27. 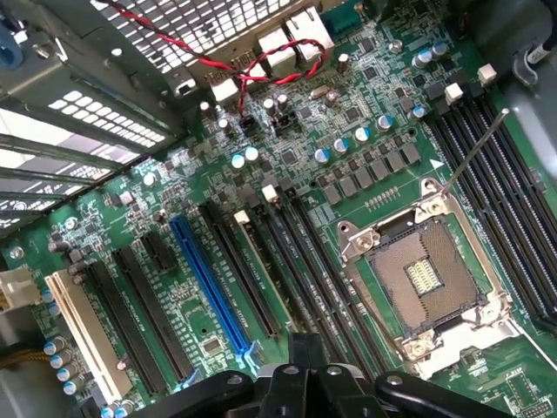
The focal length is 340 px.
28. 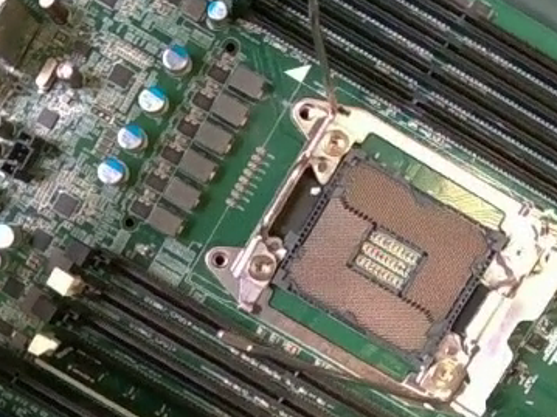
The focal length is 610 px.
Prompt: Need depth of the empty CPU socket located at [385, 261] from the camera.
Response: It's roughly 20.6 cm from the lens.

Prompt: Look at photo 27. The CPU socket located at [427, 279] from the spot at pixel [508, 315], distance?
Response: Straight line: 5.1 cm.

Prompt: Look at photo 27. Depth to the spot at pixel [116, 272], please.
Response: Roughly 21.7 cm from the viewpoint.

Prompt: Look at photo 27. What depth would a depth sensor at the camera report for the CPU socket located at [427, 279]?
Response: Close to 20.5 cm.

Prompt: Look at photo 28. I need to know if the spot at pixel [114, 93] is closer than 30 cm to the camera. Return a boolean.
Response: True

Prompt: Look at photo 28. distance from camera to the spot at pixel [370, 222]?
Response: It's roughly 20.5 cm from the lens.

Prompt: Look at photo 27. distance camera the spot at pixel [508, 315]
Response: Roughly 20.2 cm from the viewpoint.

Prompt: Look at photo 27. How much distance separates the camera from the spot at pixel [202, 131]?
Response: That's 21.3 cm.

